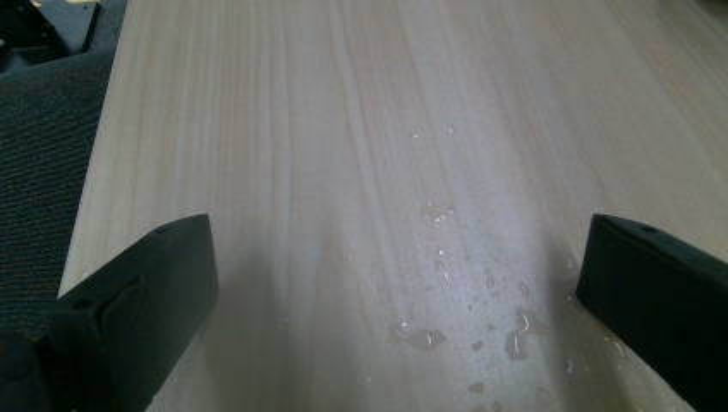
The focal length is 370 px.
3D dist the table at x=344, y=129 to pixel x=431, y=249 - 1.9 inches
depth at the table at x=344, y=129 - 4.7 inches
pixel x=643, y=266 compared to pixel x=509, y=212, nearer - Pixel x=643, y=266
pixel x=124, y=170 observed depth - 4.5 inches
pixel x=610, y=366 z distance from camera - 3.4 inches
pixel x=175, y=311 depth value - 2.6 inches
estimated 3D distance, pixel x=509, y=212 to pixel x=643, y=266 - 1.6 inches
